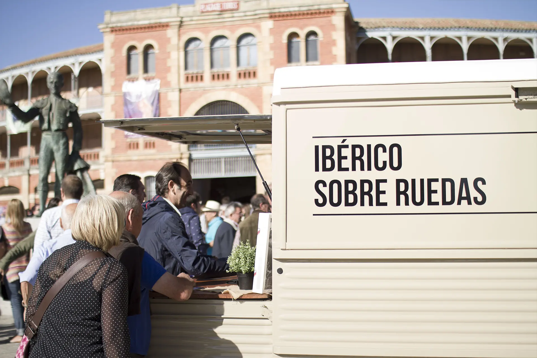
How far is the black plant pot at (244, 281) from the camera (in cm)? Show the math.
Endpoints: (245, 273), (245, 290)
Physical span: about 11.3 cm
Span in the image = 290 - 273 = 17 px
Focal length: about 510 px
Depth = focal length * physical span / span in the image = 510 * 11.3 / 17 = 339.0 cm
